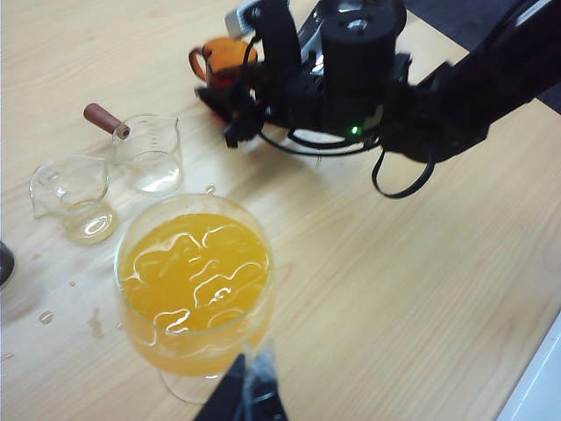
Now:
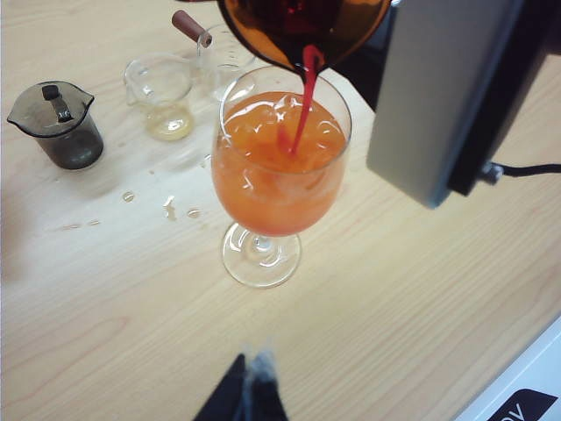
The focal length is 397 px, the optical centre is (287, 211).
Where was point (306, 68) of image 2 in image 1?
moved
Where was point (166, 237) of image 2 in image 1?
[94, 360]
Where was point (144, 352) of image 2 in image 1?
out of view
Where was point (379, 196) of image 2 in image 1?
[326, 272]
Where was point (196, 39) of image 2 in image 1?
[112, 132]
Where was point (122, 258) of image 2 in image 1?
[43, 395]
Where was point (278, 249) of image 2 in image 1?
hidden
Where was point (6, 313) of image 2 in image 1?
out of view
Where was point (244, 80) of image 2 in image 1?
[144, 213]
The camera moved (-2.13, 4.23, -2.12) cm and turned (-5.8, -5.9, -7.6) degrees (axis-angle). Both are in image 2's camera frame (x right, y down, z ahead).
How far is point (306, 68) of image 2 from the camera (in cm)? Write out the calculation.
Match in image 1: it moved, so can't triangulate
Estimated depth ≈ 15.6 cm
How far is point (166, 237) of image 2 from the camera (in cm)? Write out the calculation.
Match in image 1: (94, 360)
Lens distortion: small
Corrected for the turn = (94, 360) rotated by (5.8, 5.9, 7.6) degrees = (133, 288)
Shift in y = 288 - 237 = 51 px
Pixels from centre = 288 - 211 = 77 px
Depth = (focal length * move down - pixels from centre * move ahead) / shift = (397 * 4.23 - 77 * (-2.12)) / 51 = (1679.31 - (-163.24)) / 51 = 1842.55 / 51 = 36.1 cm
